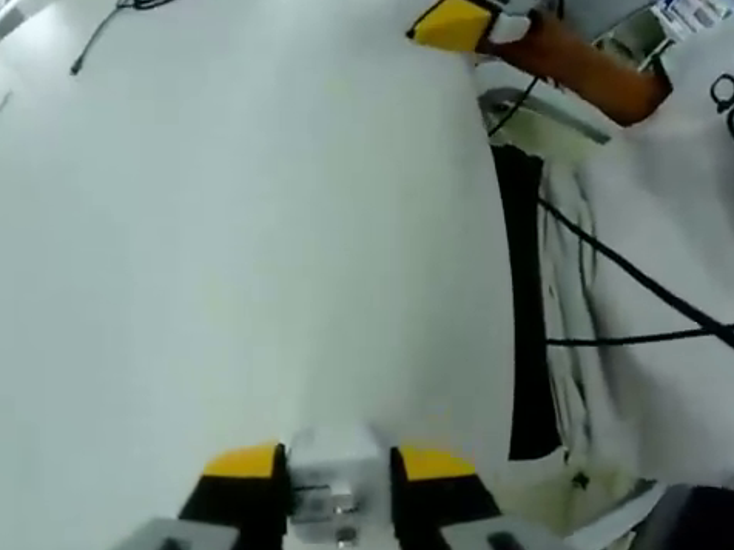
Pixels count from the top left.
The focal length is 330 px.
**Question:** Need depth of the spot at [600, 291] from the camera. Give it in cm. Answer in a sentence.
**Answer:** From where the picture was taken, the spot at [600, 291] is about 23.5 cm away.

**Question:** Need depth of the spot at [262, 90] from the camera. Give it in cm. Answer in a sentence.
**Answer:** Measured from the camera, the spot at [262, 90] is 18.8 cm away.

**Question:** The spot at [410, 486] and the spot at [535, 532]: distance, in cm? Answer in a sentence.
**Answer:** Going straight from the spot at [410, 486] to the spot at [535, 532] covers 3.8 cm.

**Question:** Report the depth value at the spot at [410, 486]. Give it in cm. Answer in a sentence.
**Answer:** From the look of it, the spot at [410, 486] is 7.6 cm from the camera.

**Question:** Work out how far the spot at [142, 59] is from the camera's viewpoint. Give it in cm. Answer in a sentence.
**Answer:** The estimated depth of the spot at [142, 59] from the camera is 19.4 cm.

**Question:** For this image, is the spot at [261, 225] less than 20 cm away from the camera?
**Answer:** Yes.

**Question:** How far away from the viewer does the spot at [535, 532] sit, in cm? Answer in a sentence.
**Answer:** The picture puts the spot at [535, 532] at a depth of 4.9 cm.

